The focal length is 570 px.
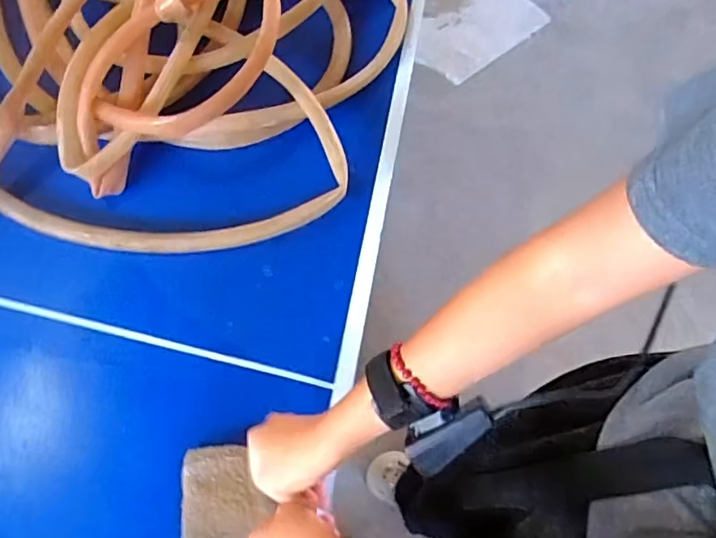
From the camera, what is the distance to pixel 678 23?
1.958 meters

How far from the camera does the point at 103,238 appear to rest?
0.604m

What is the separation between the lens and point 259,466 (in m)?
0.492

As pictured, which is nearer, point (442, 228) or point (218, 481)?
point (218, 481)

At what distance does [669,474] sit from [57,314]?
0.546m

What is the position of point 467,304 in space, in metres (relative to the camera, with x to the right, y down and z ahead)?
(0.070, 0.021, 0.396)

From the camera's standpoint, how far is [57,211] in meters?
0.627

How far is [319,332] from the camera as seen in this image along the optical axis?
24.37 inches

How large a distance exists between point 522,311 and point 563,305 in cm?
2.5

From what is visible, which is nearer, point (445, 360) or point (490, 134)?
point (445, 360)

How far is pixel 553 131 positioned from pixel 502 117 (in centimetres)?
15.3

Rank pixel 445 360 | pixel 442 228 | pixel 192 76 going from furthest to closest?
pixel 442 228, pixel 192 76, pixel 445 360

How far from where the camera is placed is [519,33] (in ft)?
6.013

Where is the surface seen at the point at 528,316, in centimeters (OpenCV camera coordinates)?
(10.6, 2.8, 38.8)

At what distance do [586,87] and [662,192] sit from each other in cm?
171.3

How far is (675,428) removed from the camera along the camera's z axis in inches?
16.51

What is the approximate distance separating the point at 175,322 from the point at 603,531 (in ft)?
1.338

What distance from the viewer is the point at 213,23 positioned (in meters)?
0.690

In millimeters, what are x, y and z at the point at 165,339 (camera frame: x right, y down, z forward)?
(-202, 71, 586)

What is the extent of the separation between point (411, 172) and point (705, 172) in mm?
1335

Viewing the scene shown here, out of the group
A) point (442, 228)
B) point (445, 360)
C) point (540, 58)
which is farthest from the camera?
point (540, 58)

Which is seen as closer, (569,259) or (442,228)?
(569,259)

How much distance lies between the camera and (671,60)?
1909 mm
